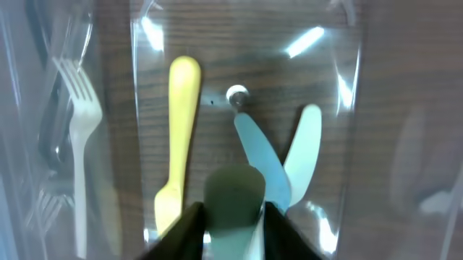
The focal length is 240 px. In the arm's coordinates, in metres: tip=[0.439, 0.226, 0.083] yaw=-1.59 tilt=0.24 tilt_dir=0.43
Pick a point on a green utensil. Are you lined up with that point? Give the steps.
Green utensil: pixel (233, 194)
Going straight down, the gripper lands at: (228, 215)
Offset right in the image ≈ 0.002 m
Offset up in the image ≈ 0.013 m
Image right, in the arm's axes = (cos(yaw), sin(yaw)) = (cos(-1.59), sin(-1.59)) = (-0.019, -1.000)
Image up, in the arm's axes = (-sin(yaw), cos(yaw)) = (1.000, -0.019)
Move = offset right × image right + offset up × image up = 0.002 × (-0.019, -1.000) + 0.013 × (1.000, -0.019) = (0.013, -0.002) m
Goal = tip + move = (0.439, 0.226) + (0.013, -0.002) = (0.452, 0.224) m
Distance to move = √(0.013² + (-0.002)²) = 0.013 m
Lined up (within 0.02 m)? 0.013 < 0.02, so yes
